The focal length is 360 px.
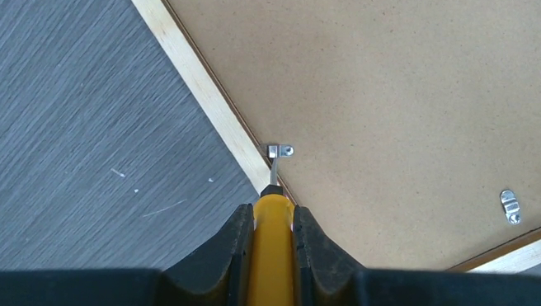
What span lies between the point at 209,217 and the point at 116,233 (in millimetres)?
74

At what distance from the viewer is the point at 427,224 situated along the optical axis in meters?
0.227

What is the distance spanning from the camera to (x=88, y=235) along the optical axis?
26.7 cm

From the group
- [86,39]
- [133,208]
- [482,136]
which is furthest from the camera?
[133,208]

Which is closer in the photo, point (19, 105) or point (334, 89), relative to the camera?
point (334, 89)

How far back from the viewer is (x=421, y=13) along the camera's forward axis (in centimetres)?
20.1

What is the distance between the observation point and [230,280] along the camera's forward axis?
0.075 meters

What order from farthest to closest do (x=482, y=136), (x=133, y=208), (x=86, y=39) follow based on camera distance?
(x=133, y=208)
(x=86, y=39)
(x=482, y=136)

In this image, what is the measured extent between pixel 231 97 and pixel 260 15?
52 mm

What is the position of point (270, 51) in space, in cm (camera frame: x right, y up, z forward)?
(0.0, 6.1, 21.7)

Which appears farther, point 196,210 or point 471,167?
point 196,210

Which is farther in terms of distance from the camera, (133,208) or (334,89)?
(133,208)

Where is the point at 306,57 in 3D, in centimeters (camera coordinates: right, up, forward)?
(2.2, 5.7, 21.5)

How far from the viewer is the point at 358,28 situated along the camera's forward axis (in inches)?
8.17

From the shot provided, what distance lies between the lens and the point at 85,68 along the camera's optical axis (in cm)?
23.9

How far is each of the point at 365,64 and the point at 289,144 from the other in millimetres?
66

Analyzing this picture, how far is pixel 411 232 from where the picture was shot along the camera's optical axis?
0.229 meters

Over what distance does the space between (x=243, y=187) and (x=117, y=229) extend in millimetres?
103

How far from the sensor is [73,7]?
0.231 m

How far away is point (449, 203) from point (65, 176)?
0.868 feet

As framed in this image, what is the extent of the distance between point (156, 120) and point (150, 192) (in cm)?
5.1

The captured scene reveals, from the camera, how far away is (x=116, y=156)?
24.9 cm

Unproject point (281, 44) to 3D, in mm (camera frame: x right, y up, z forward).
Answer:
(7, 65, 216)
